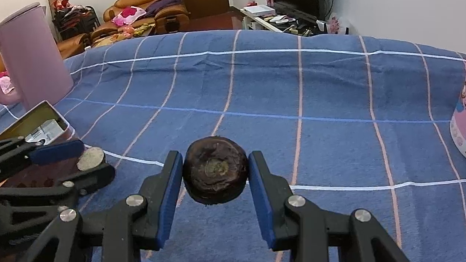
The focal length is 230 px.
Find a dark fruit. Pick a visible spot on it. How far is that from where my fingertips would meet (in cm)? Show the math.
Where the fingertips would meet: pixel (215, 161), depth ~ 12.9 cm
Dark fruit: pixel (215, 174), depth ~ 11.0 cm
Ahead = object depth - fingertip depth = 11.0 - 12.9 = -1.9 cm
Right of the fingertips ~ 0.0 cm
Down from the fingertips ~ 0.2 cm
Straight-line distance = sqrt(ahead**2 + right**2 + down**2) = sqrt((-1.9)**2 + 0.0**2 + 0.2**2) = 1.9 cm
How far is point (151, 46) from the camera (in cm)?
36.9
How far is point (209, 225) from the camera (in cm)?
15.3
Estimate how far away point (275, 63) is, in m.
0.277
